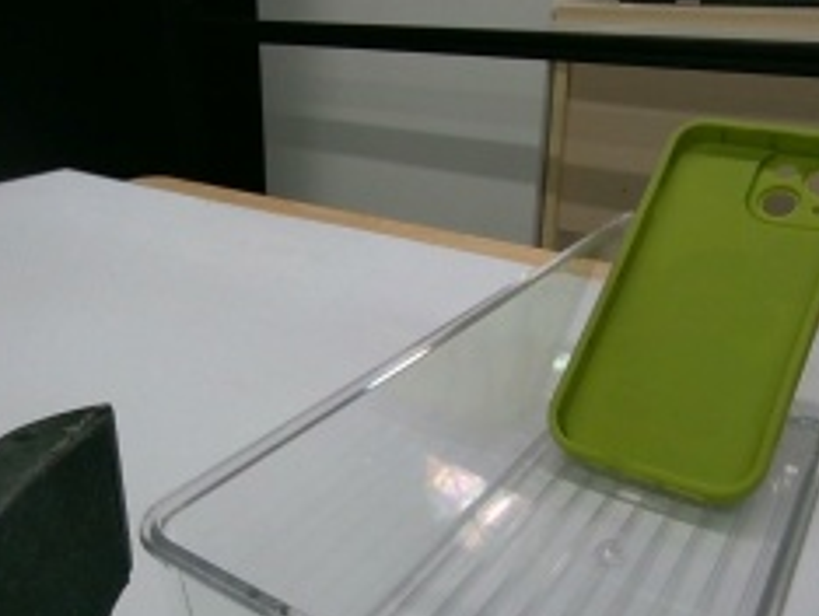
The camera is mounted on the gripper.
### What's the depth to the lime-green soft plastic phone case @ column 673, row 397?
11 in

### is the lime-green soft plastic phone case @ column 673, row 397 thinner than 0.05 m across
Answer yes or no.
No

